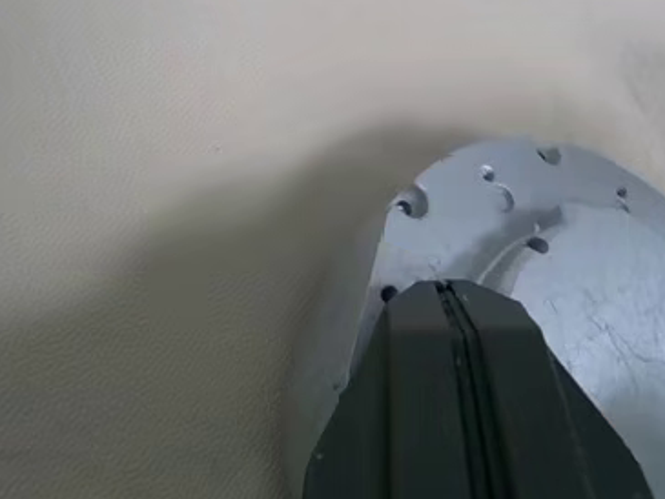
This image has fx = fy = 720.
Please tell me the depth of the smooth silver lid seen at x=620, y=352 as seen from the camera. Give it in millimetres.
~113 mm
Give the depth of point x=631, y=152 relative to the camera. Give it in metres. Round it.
~0.19 m
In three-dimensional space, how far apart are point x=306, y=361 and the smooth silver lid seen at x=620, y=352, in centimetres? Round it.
~5 cm
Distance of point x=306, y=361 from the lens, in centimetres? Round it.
~12 cm
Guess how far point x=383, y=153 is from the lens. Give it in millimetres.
~150 mm
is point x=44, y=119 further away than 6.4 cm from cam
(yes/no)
Yes
